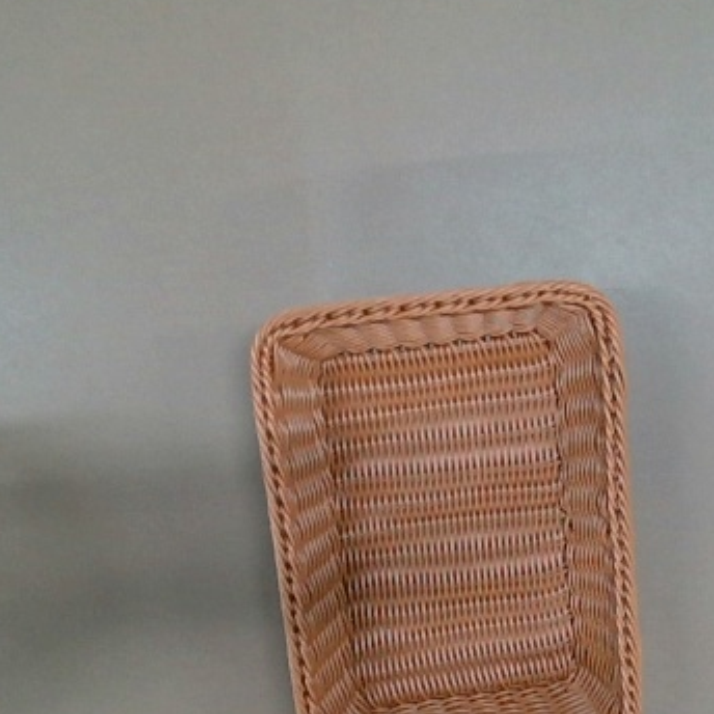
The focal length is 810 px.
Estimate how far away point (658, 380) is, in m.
0.59
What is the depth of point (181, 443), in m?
0.60
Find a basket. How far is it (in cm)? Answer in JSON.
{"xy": [443, 430], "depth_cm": 59.8}
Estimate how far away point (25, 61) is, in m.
0.55
